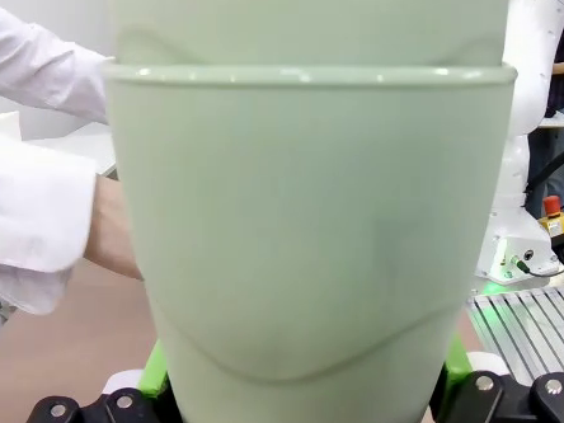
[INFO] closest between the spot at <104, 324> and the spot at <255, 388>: The spot at <255, 388>
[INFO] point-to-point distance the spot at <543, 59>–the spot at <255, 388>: 26.8in
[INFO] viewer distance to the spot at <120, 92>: 2.5in
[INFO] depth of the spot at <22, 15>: 70.2in
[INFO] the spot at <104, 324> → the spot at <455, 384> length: 20.7in
